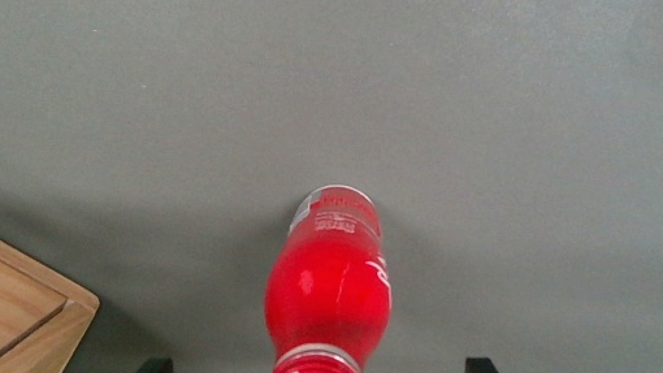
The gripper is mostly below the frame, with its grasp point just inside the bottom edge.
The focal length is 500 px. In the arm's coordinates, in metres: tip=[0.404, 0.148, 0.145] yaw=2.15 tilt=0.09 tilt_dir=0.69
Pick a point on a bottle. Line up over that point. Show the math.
Bottle: at (329, 290)
Where the gripper would land: (314, 368)
Gap right in the picture ~ 0.005 m
Gap up in the picture ~ 0.015 m
Picture right, in the arm's axes = (cos(yaw), sin(yaw)) = (cos(2.15), sin(2.15)) = (-0.547, 0.837)
Picture up, in the arm's axes = (-sin(yaw), cos(yaw)) = (-0.837, -0.547)
Move = gap right * picture right + gap up * picture up = 0.005 * (-0.547, 0.837) + 0.015 * (-0.837, -0.547) = (-0.015, -0.004) m
New position = tip + move = (0.404, 0.148) + (-0.015, -0.004) = (0.389, 0.144) m
Distance to move = sqrt((-0.015)**2 + (-0.004)**2) = 0.016 m
Lined up before the move (within 0.02 m)? 0.016 < 0.02, so yes
